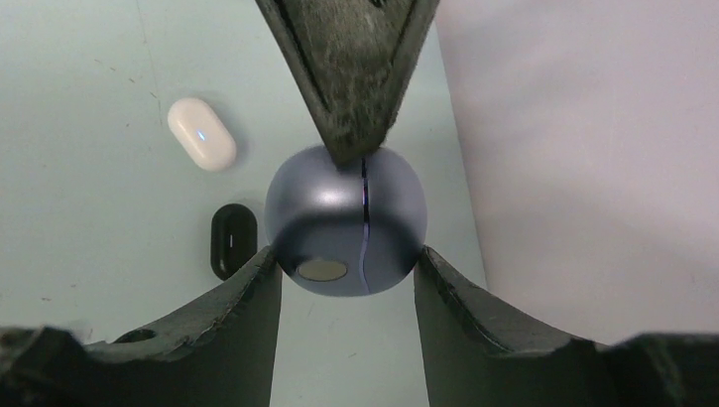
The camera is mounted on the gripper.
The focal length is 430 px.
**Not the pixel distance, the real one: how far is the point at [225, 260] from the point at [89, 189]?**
11.4 cm or so.

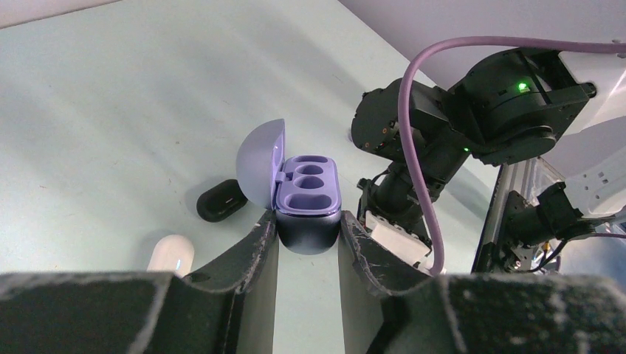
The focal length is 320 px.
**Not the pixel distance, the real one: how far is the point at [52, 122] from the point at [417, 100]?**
39.9 cm or so.

